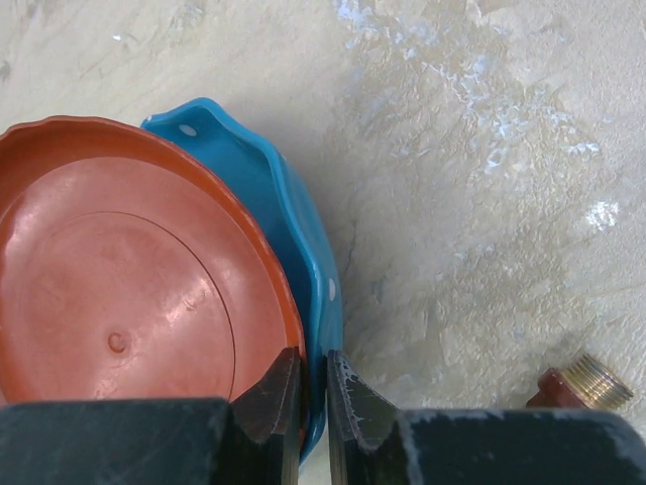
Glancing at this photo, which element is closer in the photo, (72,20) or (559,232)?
(559,232)

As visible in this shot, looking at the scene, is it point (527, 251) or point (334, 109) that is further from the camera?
point (334, 109)

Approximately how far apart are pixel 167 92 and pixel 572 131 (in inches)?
8.93

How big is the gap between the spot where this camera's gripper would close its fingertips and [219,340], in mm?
39

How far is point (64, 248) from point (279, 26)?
0.157 m

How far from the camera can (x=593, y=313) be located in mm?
171

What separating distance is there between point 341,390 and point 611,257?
0.132m

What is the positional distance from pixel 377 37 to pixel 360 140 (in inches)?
1.97

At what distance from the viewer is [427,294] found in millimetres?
200

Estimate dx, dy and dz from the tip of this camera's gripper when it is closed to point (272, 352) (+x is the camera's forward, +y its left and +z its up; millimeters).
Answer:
(9, 15, -1)

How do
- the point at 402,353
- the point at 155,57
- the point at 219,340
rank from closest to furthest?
the point at 219,340, the point at 402,353, the point at 155,57

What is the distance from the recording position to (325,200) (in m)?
0.224

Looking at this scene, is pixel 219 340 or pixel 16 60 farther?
pixel 16 60

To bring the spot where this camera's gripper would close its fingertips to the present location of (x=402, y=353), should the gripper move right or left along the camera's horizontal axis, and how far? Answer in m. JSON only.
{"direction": "right", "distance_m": 0.040}

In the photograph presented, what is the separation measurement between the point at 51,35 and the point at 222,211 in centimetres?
28.2

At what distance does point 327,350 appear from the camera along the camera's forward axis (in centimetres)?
14.0

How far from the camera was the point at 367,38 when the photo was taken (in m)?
0.216

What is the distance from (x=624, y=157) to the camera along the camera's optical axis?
0.551 feet

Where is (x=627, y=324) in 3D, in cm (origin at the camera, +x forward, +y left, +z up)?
(16.6, -11.7, -3.2)

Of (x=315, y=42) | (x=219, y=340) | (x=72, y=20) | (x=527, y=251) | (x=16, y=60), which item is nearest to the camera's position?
(x=219, y=340)

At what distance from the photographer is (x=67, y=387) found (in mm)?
187

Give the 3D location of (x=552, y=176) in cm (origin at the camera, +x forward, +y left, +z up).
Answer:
(17.9, -9.4, 2.7)

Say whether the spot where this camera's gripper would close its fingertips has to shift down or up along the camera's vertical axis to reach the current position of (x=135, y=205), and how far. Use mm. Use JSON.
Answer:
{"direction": "up", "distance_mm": 52}

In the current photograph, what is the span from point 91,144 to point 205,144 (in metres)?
0.043

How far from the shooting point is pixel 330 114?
0.734ft

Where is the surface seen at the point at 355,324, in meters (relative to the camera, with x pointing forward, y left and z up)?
(0.216, -0.016, -0.041)

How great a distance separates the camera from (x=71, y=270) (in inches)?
7.00
